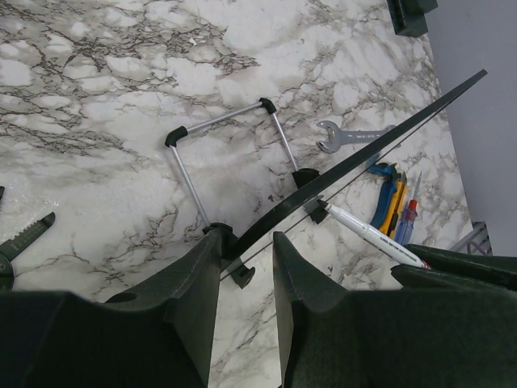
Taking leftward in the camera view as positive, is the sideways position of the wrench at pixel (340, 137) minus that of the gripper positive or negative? Negative
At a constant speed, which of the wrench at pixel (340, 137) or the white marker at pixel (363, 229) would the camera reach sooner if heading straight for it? The white marker
